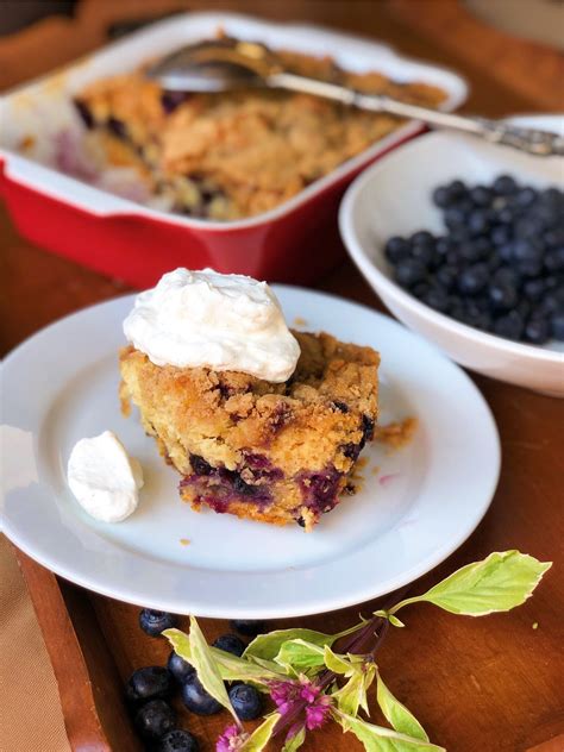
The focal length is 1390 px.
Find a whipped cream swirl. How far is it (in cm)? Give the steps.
Location: (213, 325)
Opposite edges: (133, 308), (299, 345)
Span in the image = √((299 − 133)² + (345 − 308)²) = 170 px
True span ≈ 5.7 cm
Distance from the camera = focal length × true span ÷ span in the image = 1390 × 5.7 ÷ 170 = 46.6 cm
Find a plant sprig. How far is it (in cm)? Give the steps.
Location: (345, 669)
Opposite edges: (227, 708), (549, 565)
Span in the image = √((549 − 227)² + (708 − 565)²) = 352 px
True span ≈ 10.6 cm
Distance from the camera = focal length × true span ÷ span in the image = 1390 × 10.6 ÷ 352 = 41.9 cm
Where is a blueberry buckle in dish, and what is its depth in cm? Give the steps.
Location: (235, 137)
Opposite edges: (85, 148), (438, 105)
Span in the image = √((438 − 85)² + (148 − 105)²) = 356 px
True span ≈ 16.9 cm
Distance from the camera = focal length × true span ÷ span in the image = 1390 × 16.9 ÷ 356 = 66.0 cm
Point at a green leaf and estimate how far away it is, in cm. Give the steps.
Location: (486, 586)
Opposite edges: (390, 612), (551, 565)
Span in the image = √((551 − 390)² + (612 − 565)²) = 168 px
True span ≈ 5.2 cm
Distance from the camera = focal length × true span ÷ span in the image = 1390 × 5.2 ÷ 168 = 43.0 cm
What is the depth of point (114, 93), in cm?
69.9
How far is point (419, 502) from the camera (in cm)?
48.3
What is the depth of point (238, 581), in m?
0.448
